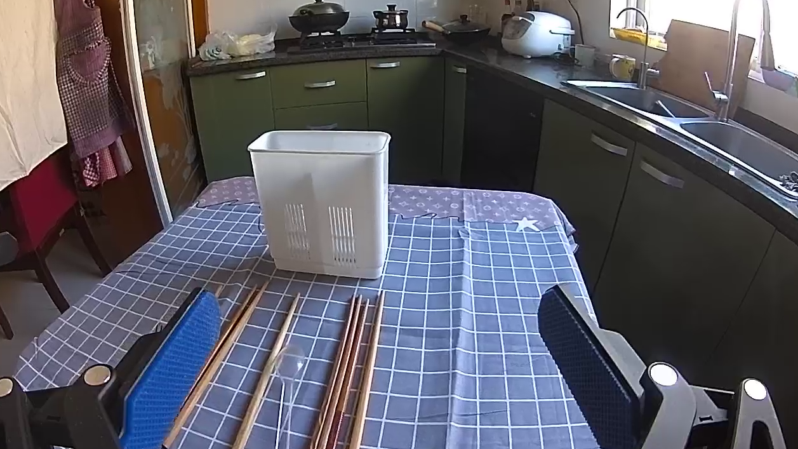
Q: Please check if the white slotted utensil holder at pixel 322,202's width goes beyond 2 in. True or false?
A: True.
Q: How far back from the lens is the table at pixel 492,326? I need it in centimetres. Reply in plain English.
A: The distance from the camera to the table at pixel 492,326 is 36.3 cm.
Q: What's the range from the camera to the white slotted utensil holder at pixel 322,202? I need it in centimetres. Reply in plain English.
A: From the lens, the white slotted utensil holder at pixel 322,202 is about 40.0 cm away.
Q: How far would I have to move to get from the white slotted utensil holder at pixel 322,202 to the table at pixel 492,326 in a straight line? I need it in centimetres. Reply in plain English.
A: The table at pixel 492,326 lies at a distance from the white slotted utensil holder at pixel 322,202 of about 21.5 cm.
